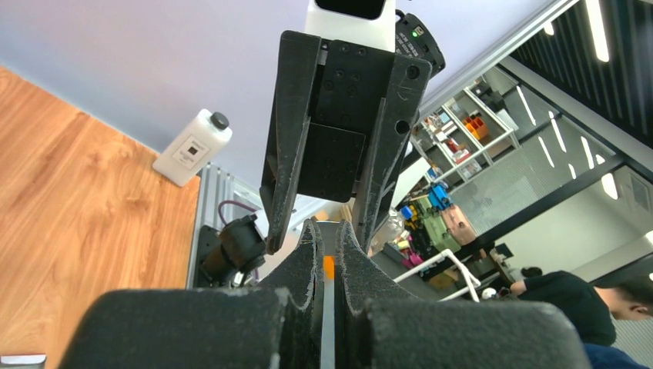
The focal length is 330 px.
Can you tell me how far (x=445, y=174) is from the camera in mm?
4229

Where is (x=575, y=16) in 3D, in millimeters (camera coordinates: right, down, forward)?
(2332, -1645, 3154)

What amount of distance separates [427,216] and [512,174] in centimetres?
113.1

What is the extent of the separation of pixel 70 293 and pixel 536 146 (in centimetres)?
454.8

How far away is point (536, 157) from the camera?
3.916 metres

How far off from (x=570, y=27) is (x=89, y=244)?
4.282 m

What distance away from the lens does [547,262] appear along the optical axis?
11.596ft

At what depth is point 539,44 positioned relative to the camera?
3.921 metres

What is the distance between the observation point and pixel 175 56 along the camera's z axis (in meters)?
0.650

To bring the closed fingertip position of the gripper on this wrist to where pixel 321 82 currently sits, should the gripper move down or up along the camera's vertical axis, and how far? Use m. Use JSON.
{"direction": "up", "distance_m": 0.081}

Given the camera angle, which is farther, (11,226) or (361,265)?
(11,226)

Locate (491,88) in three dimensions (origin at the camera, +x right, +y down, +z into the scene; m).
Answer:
(2.152, -1.350, 4.471)

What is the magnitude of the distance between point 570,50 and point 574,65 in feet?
0.646

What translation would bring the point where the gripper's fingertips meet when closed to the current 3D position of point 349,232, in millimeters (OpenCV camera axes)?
(7, -1, -28)

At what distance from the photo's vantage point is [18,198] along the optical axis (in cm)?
44.8

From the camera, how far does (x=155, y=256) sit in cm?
55.9

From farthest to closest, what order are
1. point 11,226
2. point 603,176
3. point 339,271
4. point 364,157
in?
point 603,176 → point 11,226 → point 364,157 → point 339,271

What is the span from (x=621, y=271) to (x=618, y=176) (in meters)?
1.009

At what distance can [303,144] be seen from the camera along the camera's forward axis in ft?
0.581

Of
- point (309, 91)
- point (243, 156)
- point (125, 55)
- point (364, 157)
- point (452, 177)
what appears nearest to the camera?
point (309, 91)

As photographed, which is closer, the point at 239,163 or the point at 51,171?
the point at 51,171

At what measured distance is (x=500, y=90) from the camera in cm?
441.0

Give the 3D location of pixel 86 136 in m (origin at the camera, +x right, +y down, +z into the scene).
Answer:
(-0.445, -0.093, 0.595)

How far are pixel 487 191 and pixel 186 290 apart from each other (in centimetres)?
443.2

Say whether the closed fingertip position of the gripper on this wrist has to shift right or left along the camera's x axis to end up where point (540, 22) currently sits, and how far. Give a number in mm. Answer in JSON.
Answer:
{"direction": "right", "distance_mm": 453}

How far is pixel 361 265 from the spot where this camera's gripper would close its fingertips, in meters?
0.059

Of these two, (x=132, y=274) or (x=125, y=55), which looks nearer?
(x=132, y=274)
